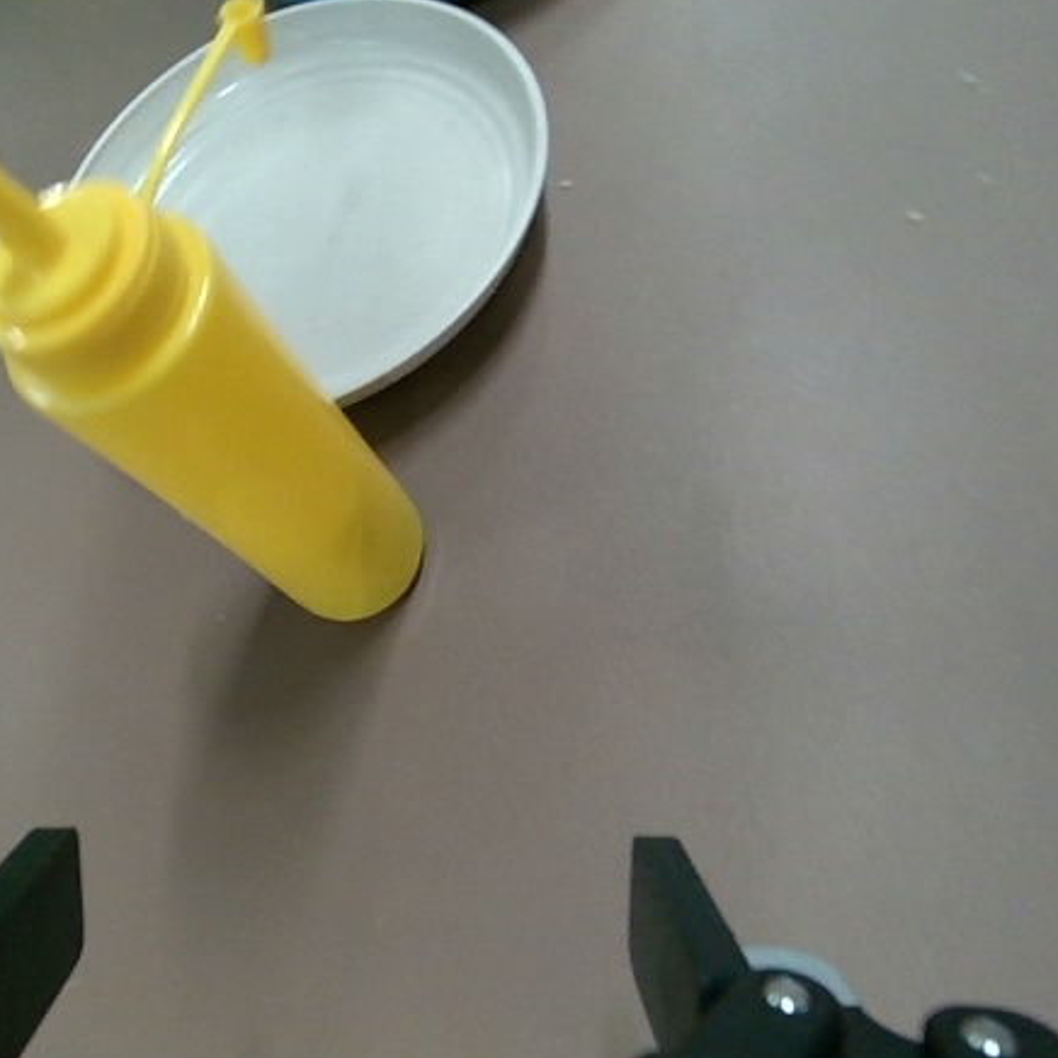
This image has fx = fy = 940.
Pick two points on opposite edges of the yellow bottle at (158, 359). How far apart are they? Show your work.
Physical size ≈ 4.4 cm
Endpoints: (93, 448), (227, 267)
Apparent size = √((227 − 93)² + (448 − 267)²) = 225 px
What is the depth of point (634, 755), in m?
0.243
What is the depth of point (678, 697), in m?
0.246
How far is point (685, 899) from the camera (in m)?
0.125
